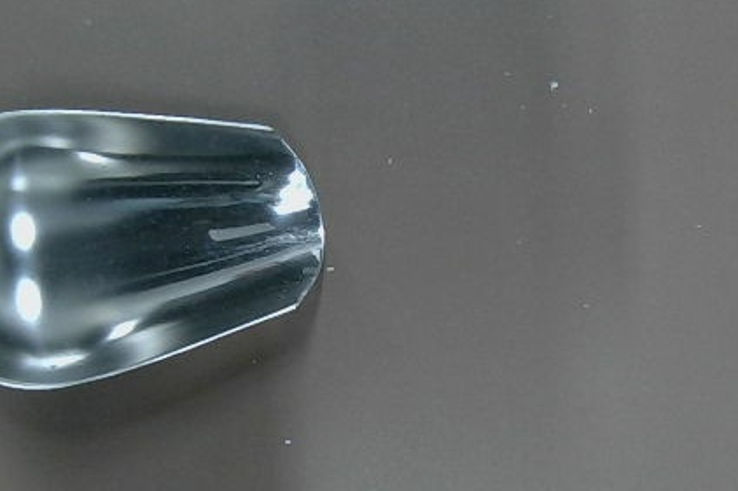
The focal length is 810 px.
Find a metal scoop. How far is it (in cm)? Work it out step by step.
Location: (72, 245)
Edge pixels: (76, 112), (76, 383)
Size in the image = 383 − 112 = 271 px
Real size ≈ 9.8 cm
Distance from the camera = focal length × real size / size in the image = 810 × 9.8 / 271 = 29.3 cm
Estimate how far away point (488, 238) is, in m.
0.324
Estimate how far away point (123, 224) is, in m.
0.301
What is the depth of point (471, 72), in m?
0.321
